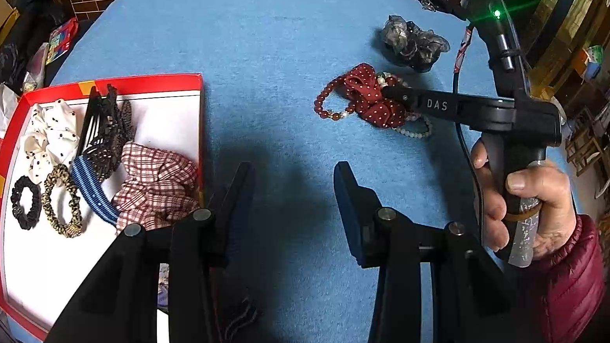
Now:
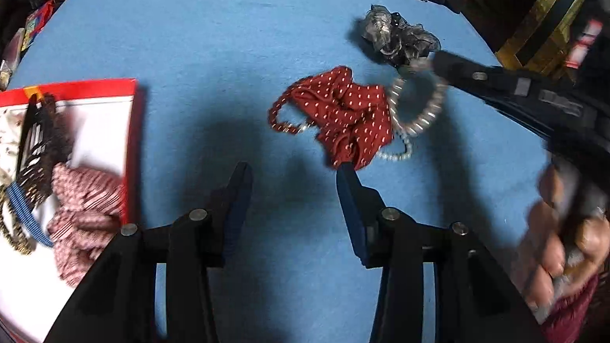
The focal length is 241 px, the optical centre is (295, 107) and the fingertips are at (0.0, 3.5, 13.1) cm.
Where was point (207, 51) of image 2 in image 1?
[253, 56]
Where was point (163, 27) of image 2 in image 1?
[207, 37]
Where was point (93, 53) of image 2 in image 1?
[142, 58]
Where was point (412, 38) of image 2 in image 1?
[425, 41]
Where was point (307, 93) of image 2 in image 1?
[352, 81]
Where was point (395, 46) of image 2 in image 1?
[412, 48]
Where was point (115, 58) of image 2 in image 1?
[167, 62]
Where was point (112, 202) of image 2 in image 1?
[186, 174]
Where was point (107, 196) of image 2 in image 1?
[181, 169]
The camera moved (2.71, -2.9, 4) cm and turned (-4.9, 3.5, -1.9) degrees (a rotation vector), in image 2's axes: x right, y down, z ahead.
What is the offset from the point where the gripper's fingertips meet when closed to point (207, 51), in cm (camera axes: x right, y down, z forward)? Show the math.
Match in image 1: (253, 56)
Lens distortion: too large to triangulate
Estimated depth ~ 23.5 cm
Right of the camera ~ -9.1 cm
Down from the camera ~ -5.8 cm
From the fingertips = (right, down, depth) - fingertips = (-9.1, -5.8, 23.5) - (0.0, 3.5, 13.1) = (-9.1, -9.3, 10.4) cm
If I closed now, would that point be between the fingertips? no
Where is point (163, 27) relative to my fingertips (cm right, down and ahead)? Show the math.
Match in image 1: (207, 37)
Lens distortion: too large to triangulate
Estimated depth ~ 24.5 cm
Right of the camera ~ -15.7 cm
Down from the camera ~ -9.5 cm
From the fingertips = (right, down, depth) - fingertips = (-15.7, -9.5, 24.5) - (0.0, 3.5, 13.1) = (-15.7, -13.0, 11.4) cm
If I closed now, would that point be between the fingertips? no
